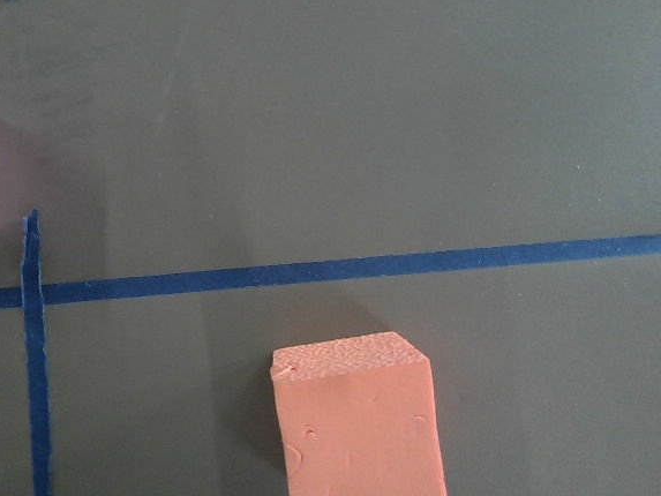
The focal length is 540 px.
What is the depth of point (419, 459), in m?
0.194
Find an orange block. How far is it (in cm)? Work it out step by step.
Pixel: (354, 397)
Edges: (280, 430), (434, 411)
Apparent span = √((434 - 280)² + (430 - 411)²) = 155 px
Real span ≈ 5.6 cm
Depth = focal length · real span / apparent span = 540 · 5.6 / 155 = 19.5 cm
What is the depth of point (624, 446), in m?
0.260
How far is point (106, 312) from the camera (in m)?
0.255
